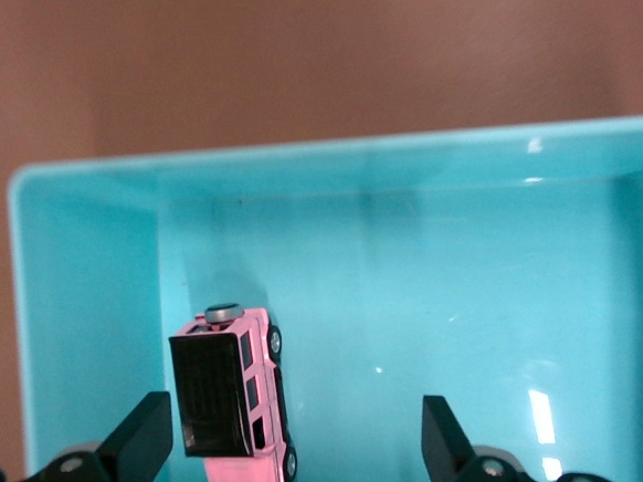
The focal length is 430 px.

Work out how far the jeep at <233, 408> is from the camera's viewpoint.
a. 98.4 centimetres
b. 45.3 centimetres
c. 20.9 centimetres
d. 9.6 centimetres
c
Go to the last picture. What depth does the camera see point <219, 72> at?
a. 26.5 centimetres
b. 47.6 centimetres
a
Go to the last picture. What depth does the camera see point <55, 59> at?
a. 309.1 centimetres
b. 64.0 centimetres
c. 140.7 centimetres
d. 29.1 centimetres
d
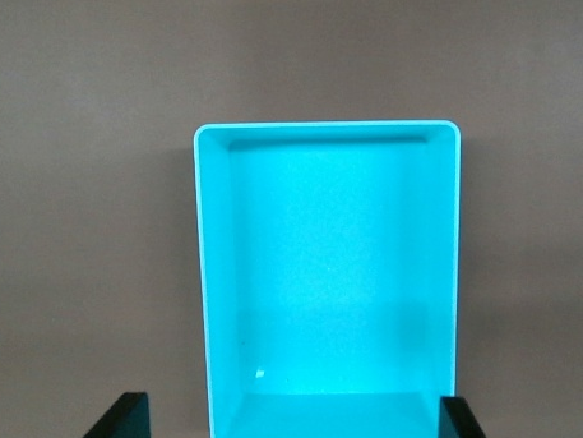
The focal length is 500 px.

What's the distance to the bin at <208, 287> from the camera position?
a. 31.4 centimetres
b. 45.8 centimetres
b
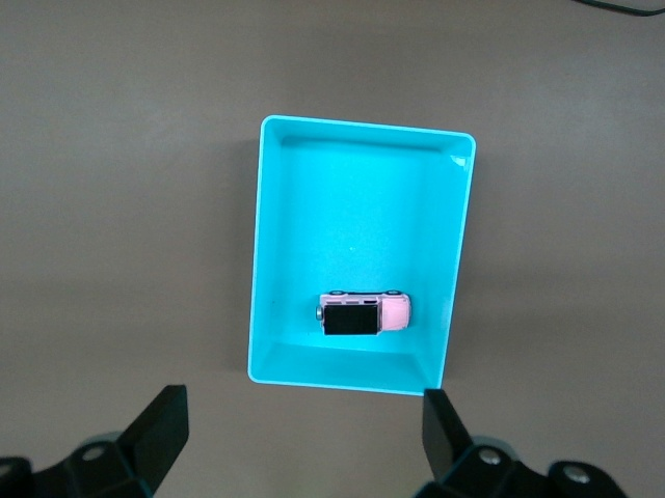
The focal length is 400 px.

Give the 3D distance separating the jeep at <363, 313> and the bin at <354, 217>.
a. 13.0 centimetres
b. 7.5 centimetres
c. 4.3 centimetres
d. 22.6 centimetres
a
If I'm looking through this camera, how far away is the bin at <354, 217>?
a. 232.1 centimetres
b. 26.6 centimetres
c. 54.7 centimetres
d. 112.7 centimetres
c
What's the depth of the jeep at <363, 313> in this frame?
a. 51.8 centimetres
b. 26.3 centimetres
a
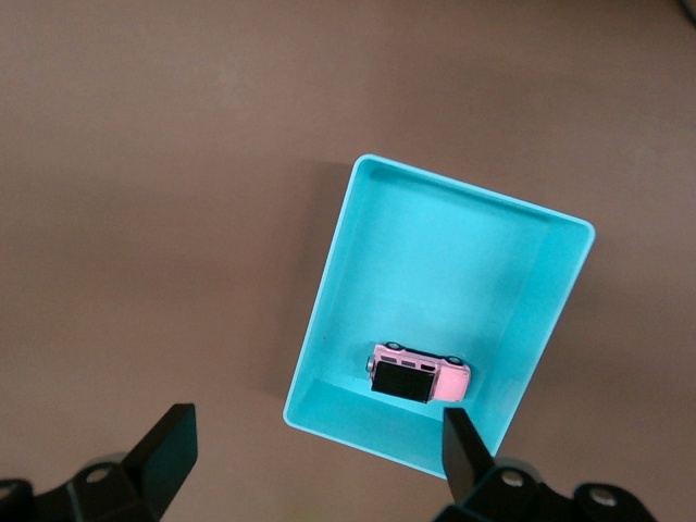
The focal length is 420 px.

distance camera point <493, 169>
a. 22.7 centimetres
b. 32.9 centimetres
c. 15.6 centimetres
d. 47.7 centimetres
d
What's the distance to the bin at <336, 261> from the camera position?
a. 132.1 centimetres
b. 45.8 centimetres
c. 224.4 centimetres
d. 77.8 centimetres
b
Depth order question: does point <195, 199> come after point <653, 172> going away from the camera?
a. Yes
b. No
a
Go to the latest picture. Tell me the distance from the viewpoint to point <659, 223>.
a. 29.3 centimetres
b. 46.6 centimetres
b
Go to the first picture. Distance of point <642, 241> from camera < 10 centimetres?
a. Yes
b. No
b
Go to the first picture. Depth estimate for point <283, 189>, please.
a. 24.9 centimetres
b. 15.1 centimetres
a
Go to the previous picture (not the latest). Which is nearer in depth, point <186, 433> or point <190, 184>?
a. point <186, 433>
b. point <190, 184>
a
